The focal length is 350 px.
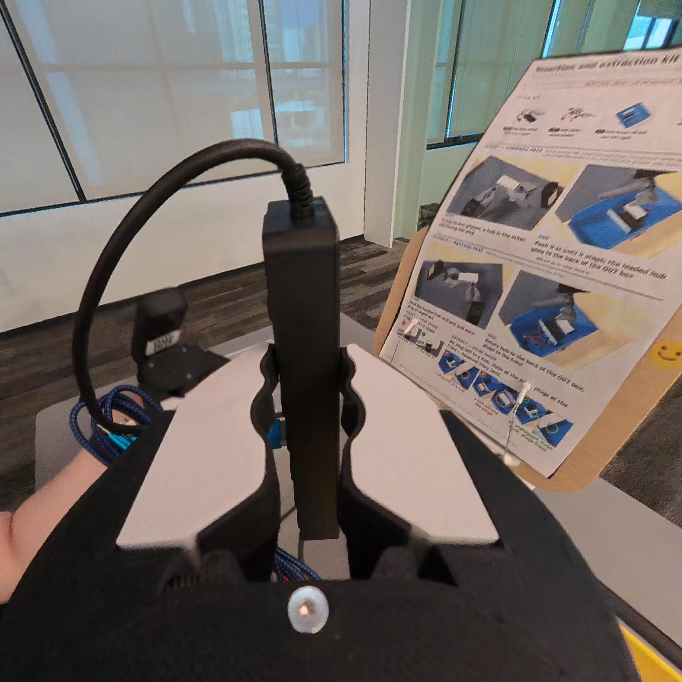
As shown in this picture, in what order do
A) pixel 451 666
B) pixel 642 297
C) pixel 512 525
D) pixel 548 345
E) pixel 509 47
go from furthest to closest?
pixel 509 47, pixel 548 345, pixel 642 297, pixel 512 525, pixel 451 666

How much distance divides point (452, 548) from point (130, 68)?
314.3cm

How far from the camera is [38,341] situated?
2261 mm

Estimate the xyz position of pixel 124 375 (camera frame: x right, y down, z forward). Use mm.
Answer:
(-1274, 219, 1932)

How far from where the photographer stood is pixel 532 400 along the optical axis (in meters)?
0.411

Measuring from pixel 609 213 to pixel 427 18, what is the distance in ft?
11.653

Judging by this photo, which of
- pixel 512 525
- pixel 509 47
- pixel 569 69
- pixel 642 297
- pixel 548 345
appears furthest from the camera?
pixel 509 47

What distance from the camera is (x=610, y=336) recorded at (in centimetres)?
36.0

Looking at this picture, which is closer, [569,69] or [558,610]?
[558,610]

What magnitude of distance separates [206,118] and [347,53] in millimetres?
1307

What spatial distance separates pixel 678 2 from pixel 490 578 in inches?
334.13

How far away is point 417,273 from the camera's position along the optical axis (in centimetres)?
53.0

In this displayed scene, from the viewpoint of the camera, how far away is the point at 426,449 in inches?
3.23

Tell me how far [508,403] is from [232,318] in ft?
7.531

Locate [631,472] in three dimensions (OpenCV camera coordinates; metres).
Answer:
(1.105, 0.521, 1.396)

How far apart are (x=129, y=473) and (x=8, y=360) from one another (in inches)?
114.31

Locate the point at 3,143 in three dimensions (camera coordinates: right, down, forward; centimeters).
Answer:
(-201.3, -115.2, 201.1)

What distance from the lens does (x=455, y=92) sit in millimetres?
3995

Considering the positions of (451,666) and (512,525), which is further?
(512,525)

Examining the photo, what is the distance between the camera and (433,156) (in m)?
4.065

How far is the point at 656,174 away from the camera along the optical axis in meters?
0.363

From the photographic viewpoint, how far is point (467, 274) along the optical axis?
47.4 cm

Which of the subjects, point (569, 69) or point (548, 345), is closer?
point (548, 345)
